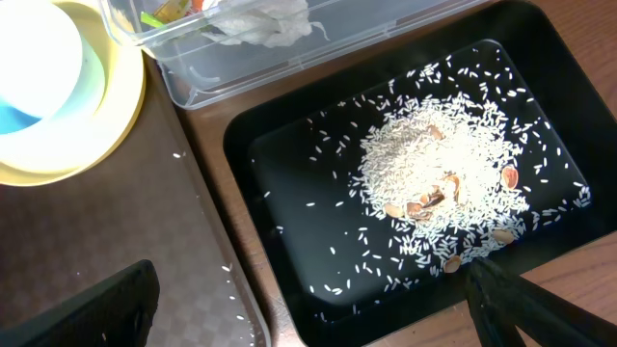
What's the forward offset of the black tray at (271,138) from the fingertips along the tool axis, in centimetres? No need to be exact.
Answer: 19 cm
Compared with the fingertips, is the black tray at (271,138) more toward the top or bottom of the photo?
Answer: top
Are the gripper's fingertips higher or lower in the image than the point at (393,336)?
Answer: higher
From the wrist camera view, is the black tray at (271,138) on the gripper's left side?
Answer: yes
